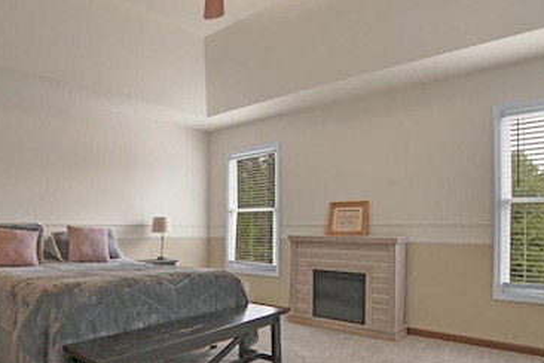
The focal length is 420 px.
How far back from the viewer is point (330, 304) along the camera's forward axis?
4.56 metres

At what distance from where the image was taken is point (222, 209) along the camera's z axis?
625 cm

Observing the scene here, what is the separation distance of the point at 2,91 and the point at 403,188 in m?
4.32

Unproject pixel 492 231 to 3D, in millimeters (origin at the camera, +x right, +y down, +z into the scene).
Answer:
(1979, 475, 4021)

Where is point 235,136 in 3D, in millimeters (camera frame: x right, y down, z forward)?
(-558, -635, 6160)

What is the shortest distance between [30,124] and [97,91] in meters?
0.85

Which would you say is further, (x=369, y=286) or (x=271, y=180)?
(x=271, y=180)

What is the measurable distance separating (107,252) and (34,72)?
1.91 metres

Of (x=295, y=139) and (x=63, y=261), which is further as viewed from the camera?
(x=295, y=139)

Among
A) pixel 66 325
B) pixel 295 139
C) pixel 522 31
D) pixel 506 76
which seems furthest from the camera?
pixel 295 139

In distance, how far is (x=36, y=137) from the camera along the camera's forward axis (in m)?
4.51

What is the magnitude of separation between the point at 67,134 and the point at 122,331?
10.1ft

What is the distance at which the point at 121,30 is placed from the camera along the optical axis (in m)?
4.01

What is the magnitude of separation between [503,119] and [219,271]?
2.91 metres

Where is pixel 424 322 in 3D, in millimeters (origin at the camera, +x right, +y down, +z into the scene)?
(1515, 1433, 4297)

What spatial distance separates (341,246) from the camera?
4.55 meters

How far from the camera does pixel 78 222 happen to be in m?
4.80

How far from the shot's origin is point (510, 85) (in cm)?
408

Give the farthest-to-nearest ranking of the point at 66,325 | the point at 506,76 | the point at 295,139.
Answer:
1. the point at 295,139
2. the point at 506,76
3. the point at 66,325

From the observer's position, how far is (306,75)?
448 centimetres

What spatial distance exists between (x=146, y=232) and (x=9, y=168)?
74.2 inches

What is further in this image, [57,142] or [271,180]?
[271,180]

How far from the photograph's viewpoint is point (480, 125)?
420 cm
